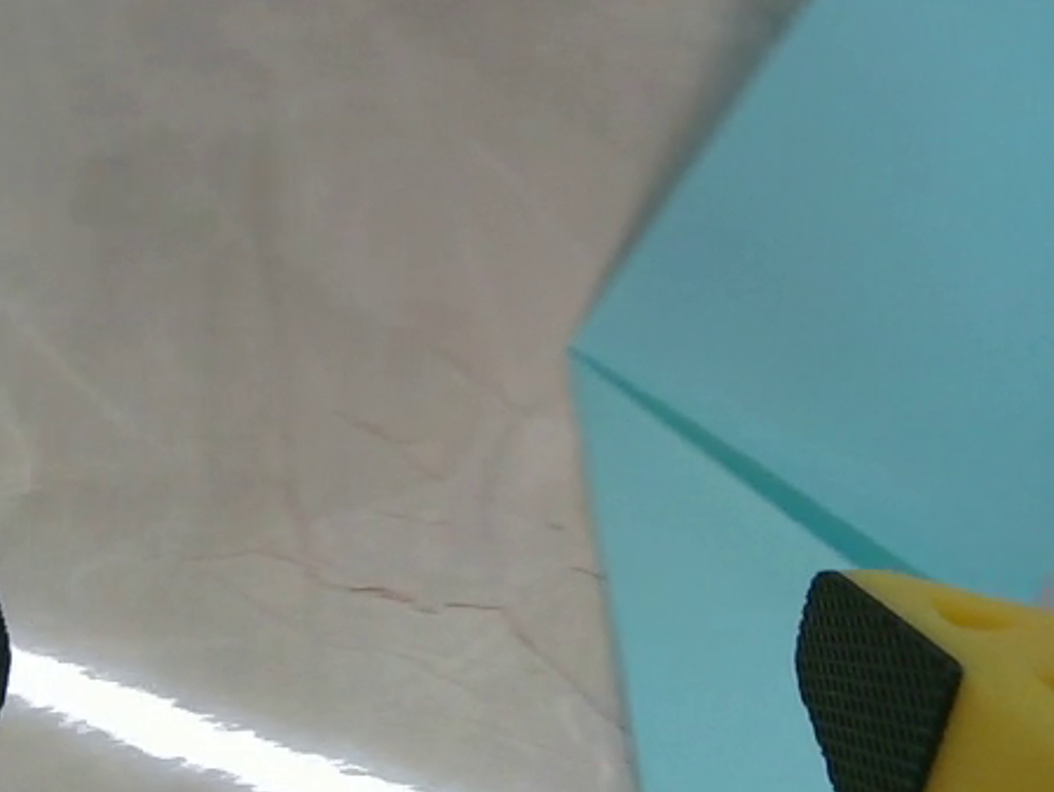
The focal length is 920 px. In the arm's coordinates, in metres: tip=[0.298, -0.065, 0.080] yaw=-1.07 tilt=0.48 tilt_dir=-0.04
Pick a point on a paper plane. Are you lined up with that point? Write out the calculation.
Paper plane: pixel (898, 247)
Where the gripper would land: (299, 467)
Gap right in the picture ~ 0.116 m
Gap up in the picture ~ 0.035 m
Picture right, in the arm's axes = (cos(yaw), sin(yaw)) = (cos(-1.07), sin(-1.07)) = (0.480, -0.877)
Picture up, in the arm's axes = (-sin(yaw), cos(yaw)) = (0.877, 0.480)
Move = gap right * picture right + gap up * picture up = 0.116 * (0.480, -0.877) + 0.035 * (0.877, 0.480) = (0.086, -0.085) m
Goal = tip + move = (0.298, -0.065) + (0.086, -0.085) = (0.384, -0.150) m
Distance to move = sqrt(0.086**2 + (-0.085)**2) = 0.121 m
Lined up (within 0.02 m)? 0.121 >= 0.02, so no
